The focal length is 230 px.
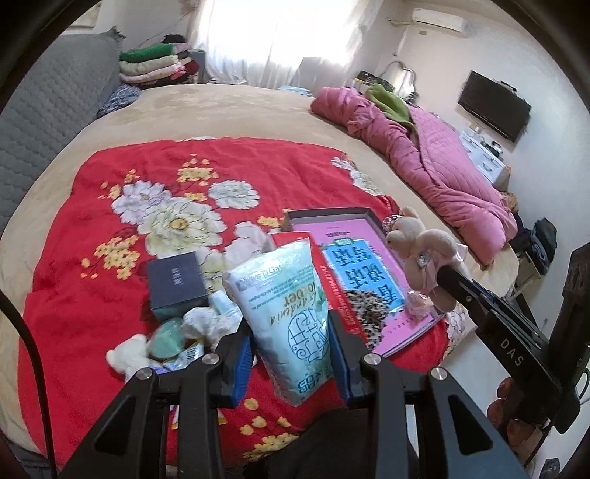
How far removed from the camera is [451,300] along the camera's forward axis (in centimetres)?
15.4

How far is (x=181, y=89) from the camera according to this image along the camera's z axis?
3.438 ft

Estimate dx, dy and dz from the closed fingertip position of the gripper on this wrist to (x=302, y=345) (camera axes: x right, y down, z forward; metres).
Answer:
(0.005, 0.006, -0.031)

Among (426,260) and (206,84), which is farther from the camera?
(206,84)

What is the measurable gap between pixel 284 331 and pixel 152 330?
0.253m

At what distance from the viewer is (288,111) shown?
1.032 metres

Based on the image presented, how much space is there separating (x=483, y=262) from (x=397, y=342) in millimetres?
555

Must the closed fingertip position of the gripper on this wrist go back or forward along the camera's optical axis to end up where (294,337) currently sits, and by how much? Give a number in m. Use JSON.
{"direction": "back", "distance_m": 0.032}

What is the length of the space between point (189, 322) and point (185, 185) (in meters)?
0.355

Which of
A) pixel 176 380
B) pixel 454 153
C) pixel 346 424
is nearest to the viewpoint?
pixel 176 380

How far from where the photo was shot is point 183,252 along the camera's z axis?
1.112 ft

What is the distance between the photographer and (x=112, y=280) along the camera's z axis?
10.58 inches

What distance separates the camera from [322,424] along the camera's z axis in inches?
9.38

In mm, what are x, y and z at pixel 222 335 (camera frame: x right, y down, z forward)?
(-72, 79, 215)

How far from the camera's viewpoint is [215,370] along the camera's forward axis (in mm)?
72

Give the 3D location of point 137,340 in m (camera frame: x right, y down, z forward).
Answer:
(-0.192, 0.103, 0.219)

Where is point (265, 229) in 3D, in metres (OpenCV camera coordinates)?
(-0.052, -0.052, 0.419)

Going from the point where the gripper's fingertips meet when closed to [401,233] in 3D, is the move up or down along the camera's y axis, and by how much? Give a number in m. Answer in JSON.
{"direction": "up", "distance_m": 0.056}

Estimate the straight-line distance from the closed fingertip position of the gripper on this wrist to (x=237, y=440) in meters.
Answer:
0.212

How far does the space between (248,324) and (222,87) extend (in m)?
1.692

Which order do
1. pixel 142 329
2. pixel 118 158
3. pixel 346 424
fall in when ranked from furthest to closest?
1. pixel 118 158
2. pixel 142 329
3. pixel 346 424

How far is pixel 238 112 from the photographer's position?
0.861m

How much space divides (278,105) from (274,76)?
1647 millimetres

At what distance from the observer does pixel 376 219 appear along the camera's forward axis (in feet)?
1.642

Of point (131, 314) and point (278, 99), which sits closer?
point (131, 314)

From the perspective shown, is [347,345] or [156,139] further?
[156,139]

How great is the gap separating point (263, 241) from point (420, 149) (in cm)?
85.7
